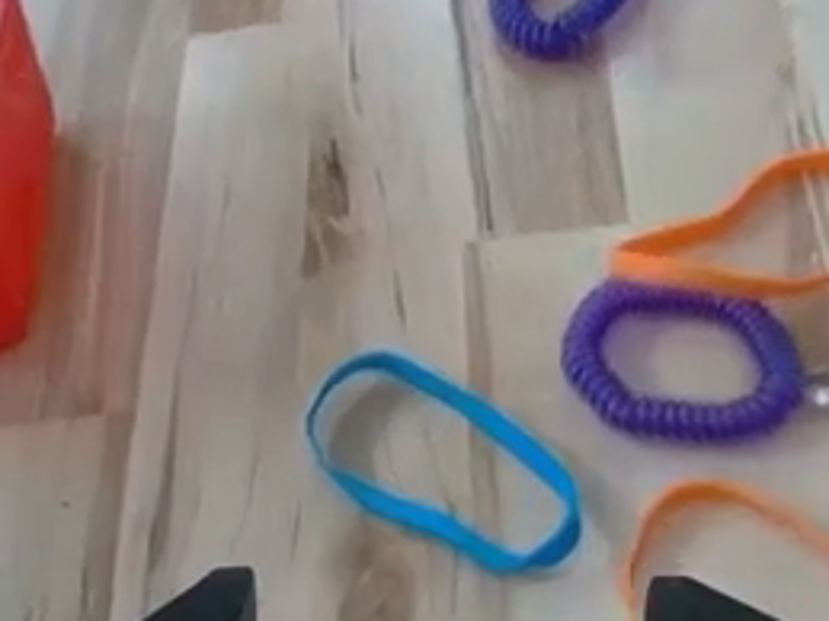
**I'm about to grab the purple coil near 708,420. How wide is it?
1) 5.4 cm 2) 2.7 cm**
1

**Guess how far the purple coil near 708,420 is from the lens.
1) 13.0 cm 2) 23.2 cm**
2

